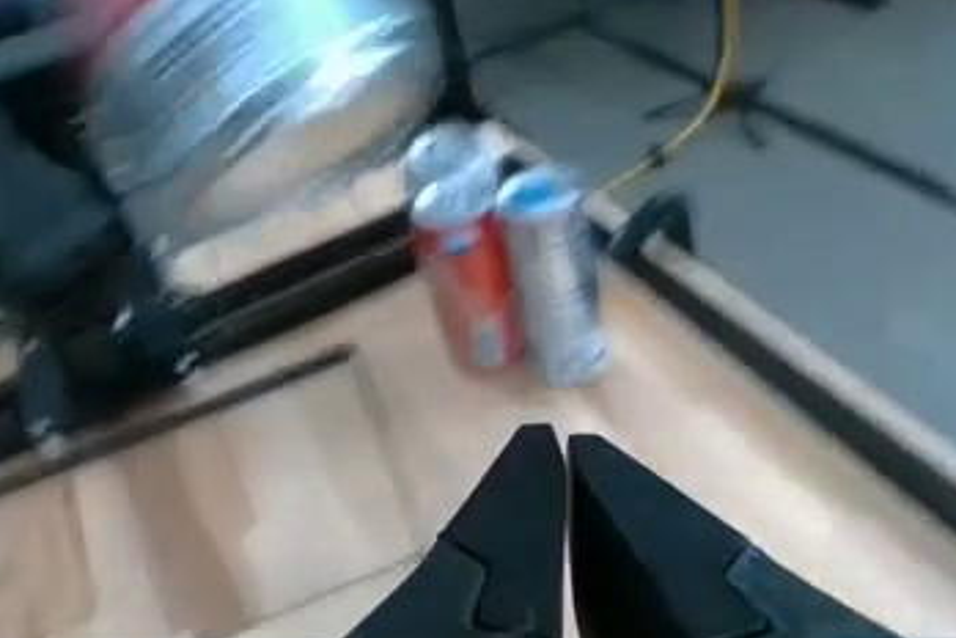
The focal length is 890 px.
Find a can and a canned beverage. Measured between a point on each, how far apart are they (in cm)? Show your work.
Can: pixel (460, 243), depth ≈ 54.4 cm
Canned beverage: pixel (545, 224), depth ≈ 51.3 cm
Offset across the image ≈ 5.1 cm
Depth offset = 54.4 - 51.3 = 3.1 cm
Total distance = √(offset across the image² + depth offset²) = √(5.1² + 3.1²) = 6.0 cm
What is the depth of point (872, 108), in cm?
250.0
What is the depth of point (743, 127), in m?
2.546
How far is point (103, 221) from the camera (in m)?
0.586
